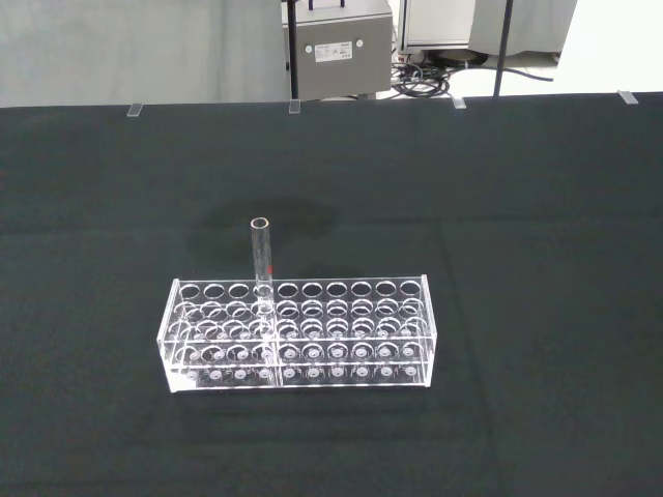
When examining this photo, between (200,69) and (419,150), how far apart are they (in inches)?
31.91

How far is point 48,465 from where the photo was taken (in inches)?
21.74

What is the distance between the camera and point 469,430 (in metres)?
0.577

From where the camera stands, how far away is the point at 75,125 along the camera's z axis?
3.268 feet

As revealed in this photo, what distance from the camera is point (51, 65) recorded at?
1412mm

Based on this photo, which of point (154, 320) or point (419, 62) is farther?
point (419, 62)

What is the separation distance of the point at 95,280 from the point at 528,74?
248.5cm

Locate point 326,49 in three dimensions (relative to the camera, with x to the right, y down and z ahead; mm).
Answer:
(-27, -684, 2159)

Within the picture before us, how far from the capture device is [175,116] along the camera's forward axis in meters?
1.018

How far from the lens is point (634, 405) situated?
23.55 inches

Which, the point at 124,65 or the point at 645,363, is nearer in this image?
the point at 645,363

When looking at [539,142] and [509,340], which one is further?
[539,142]

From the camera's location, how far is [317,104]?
3.445ft

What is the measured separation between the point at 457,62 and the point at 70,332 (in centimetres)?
256.9

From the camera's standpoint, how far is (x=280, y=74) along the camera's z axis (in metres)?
1.661

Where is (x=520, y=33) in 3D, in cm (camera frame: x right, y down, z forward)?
(81.0, -94.6, 278.5)

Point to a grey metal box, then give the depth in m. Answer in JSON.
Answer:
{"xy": [341, 47], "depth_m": 2.173}

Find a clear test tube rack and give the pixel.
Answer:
(300, 337)

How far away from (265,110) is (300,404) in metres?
0.582
